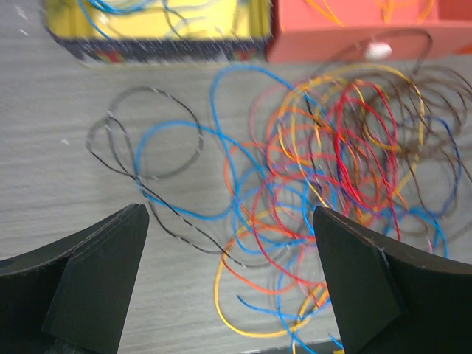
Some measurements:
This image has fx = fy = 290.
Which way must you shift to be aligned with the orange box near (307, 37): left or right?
Going by the photo, right.

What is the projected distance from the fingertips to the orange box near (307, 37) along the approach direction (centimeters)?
14.7 centimeters ahead.

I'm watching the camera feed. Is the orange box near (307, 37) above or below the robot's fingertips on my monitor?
The orange box near (307, 37) appears above the robot's fingertips in the shot.

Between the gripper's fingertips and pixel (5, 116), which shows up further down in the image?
In the image, the gripper's fingertips appear further down.

